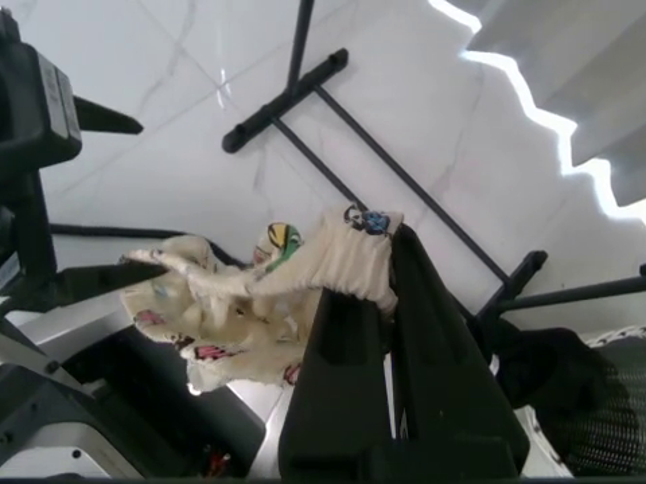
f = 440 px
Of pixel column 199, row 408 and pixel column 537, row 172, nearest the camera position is pixel column 199, row 408.
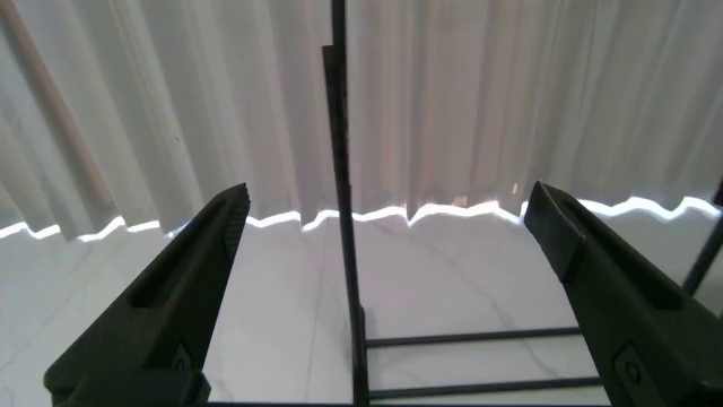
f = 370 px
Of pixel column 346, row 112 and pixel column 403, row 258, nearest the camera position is pixel column 346, row 112.
